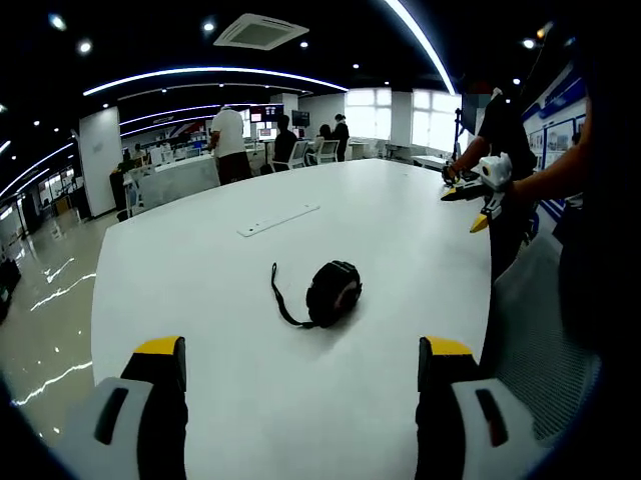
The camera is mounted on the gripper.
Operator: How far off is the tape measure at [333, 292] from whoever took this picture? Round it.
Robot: 27cm
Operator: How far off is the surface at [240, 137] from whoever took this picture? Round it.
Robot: 261cm
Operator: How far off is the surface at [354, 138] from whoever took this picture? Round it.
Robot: 609cm
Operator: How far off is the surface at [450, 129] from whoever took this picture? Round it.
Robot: 401cm
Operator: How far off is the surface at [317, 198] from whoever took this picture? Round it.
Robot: 81cm
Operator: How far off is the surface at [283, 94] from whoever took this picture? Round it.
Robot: 600cm
